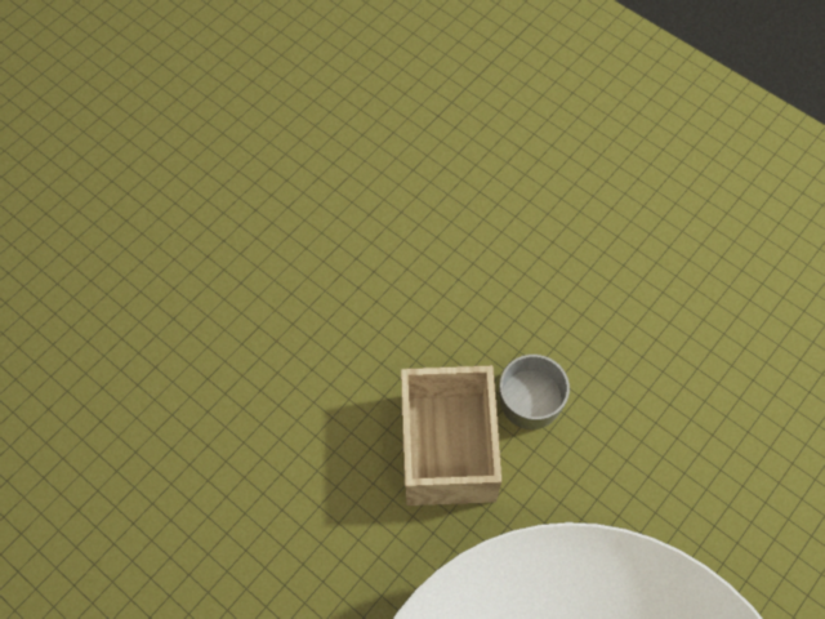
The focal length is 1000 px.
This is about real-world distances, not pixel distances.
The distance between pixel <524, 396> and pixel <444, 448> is 6 centimeters.
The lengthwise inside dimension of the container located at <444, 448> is 6 centimeters.
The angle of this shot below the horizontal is 65 degrees.
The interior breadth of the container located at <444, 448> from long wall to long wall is 5 centimeters.
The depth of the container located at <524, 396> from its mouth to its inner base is 2 centimeters.
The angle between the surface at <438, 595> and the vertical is 37 degrees.
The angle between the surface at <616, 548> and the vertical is 37 degrees.
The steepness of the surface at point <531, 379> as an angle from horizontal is 0 degrees.
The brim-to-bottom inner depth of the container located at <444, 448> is 4 centimeters.
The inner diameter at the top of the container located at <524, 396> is 4 centimeters.
